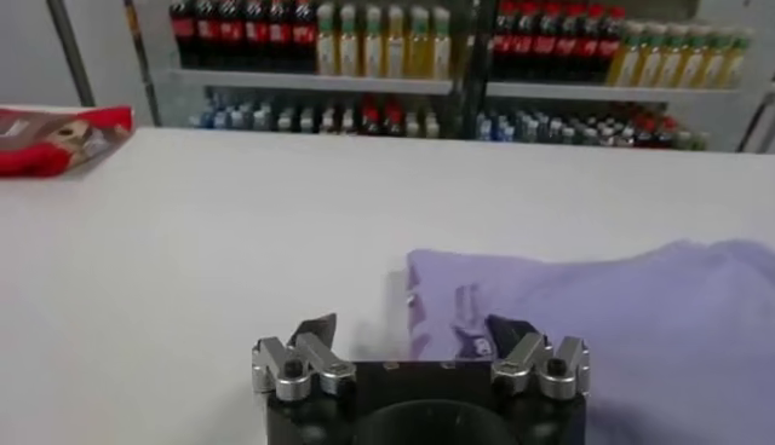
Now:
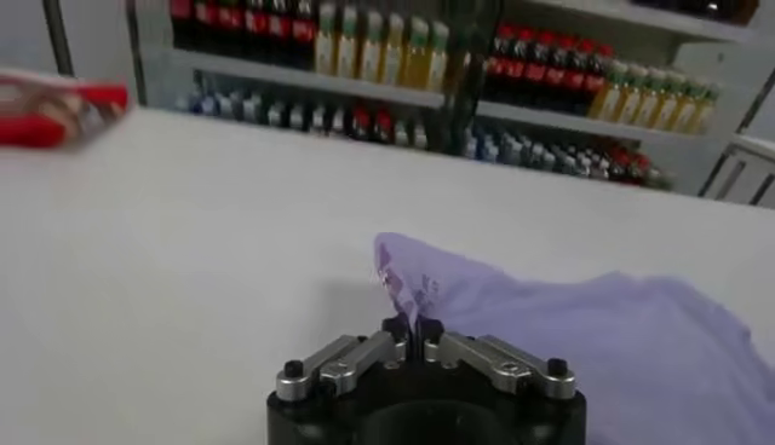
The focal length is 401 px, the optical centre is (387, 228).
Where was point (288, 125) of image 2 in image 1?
[299, 129]
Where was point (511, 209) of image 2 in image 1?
[522, 186]
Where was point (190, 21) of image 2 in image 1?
[194, 39]
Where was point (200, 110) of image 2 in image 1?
[213, 125]
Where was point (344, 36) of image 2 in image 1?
[344, 34]
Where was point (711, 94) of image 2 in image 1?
[740, 43]
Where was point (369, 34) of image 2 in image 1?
[369, 28]
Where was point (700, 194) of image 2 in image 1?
[738, 151]
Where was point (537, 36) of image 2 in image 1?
[542, 8]
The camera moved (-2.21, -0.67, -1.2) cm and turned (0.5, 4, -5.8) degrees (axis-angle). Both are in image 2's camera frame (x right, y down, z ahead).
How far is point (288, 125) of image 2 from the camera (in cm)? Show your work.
In image 1: (299, 129)
Lens distortion: small
With the camera's turn undone = (299, 129) rotated by (-0.5, -4, 5.8) degrees = (280, 121)
Disparity in x = 280 − 288 = -8 px, too small to triangulate
Estimated depth ≈ 135.4 cm
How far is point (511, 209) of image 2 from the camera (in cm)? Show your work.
In image 1: (522, 186)
Lens distortion: small
With the camera's turn undone = (522, 186) rotated by (-0.5, -4, 5.8) degrees = (495, 203)
Disparity in x = 495 − 511 = -16 px
Pixels from centre = 495 − 387 = 108 px
Depth = (focal length × move right − pixels from centre × move ahead) / disparity = (401 × (-2.21) − 108 × (-1.2)) / (-16) = (-886.21 − (-129.6)) / (-16) = -756.61 / (-16) = 47.3 cm
